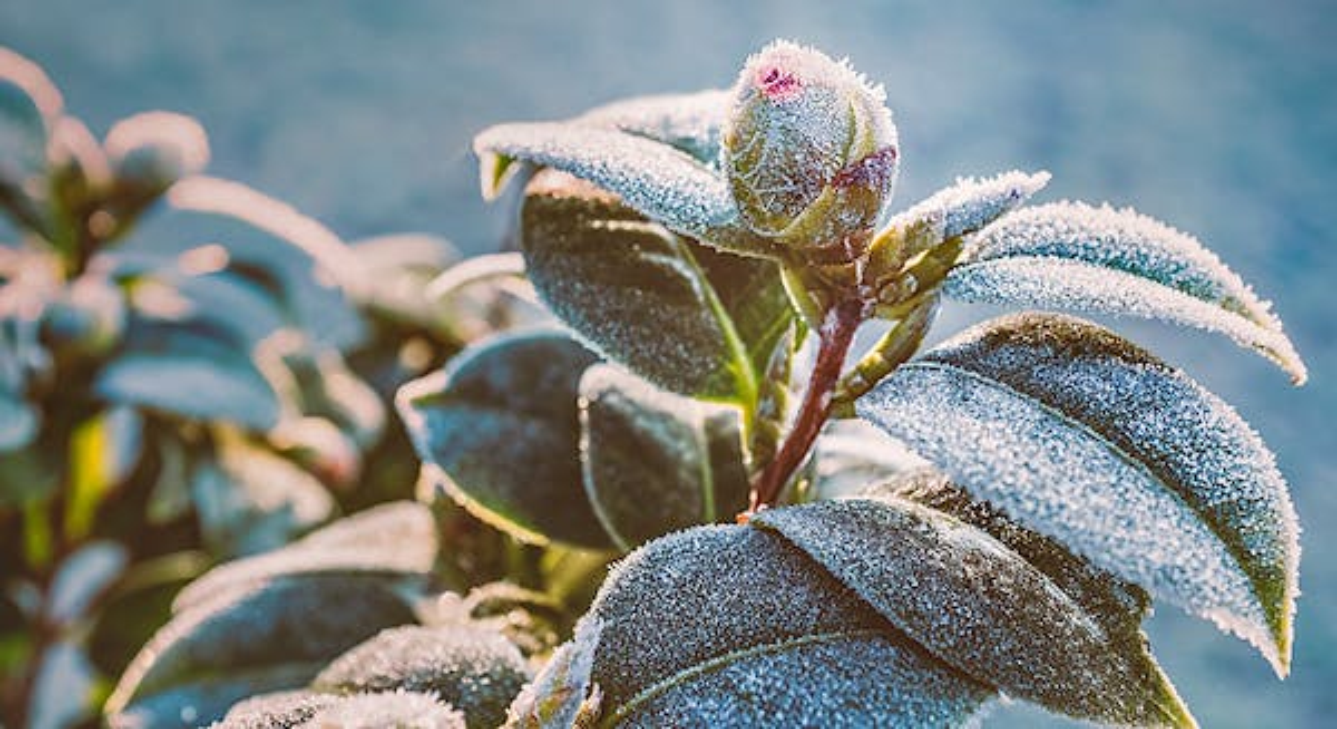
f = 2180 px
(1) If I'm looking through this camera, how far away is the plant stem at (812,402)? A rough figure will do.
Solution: around 0.27 m
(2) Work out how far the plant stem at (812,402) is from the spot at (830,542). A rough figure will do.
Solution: around 0.03 m
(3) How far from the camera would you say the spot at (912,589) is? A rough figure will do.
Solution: around 0.24 m
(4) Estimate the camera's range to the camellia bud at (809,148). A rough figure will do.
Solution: around 0.24 m
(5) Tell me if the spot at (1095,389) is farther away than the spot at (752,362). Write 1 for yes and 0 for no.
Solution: 0
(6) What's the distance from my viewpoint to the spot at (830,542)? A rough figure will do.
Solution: around 0.25 m
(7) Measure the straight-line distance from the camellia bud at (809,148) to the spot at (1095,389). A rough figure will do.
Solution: around 0.04 m
